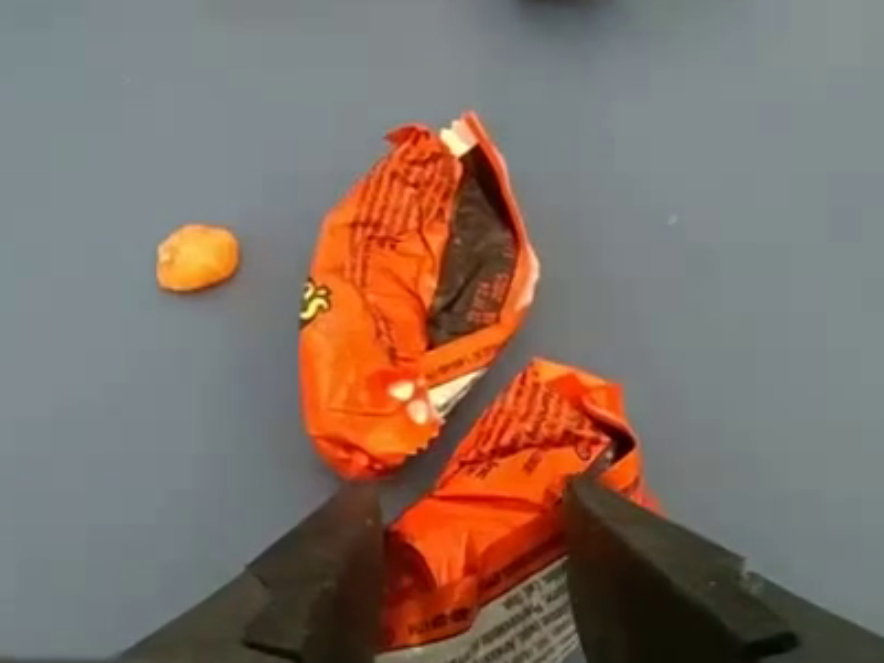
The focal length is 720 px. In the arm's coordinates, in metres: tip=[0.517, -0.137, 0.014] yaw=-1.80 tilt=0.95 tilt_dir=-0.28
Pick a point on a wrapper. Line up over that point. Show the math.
Wrapper: pixel (428, 573)
Spot straight below the gripper: (475, 523)
Gap right in the image ≈ -0.007 m
Gap up in the image ≈ -0.012 m
Image right, in the arm's axes = (cos(yaw), sin(yaw)) = (cos(-1.80), sin(-1.80)) = (-0.227, -0.974)
Image up, in the arm's axes = (-sin(yaw), cos(yaw)) = (0.974, -0.227)
Move = gap right × image right + gap up × image up = -0.007 × (-0.227, -0.974) + (-0.012) × (0.974, -0.227) = (-0.010, 0.010) m
New position = tip + move = (0.517, -0.137) + (-0.010, 0.010) = (0.507, -0.127) m
Distance to move = √((-0.010)² + 0.010²) = 0.014 m
Lined up before moving (within 0.02 m)? 0.014 < 0.02, so yes
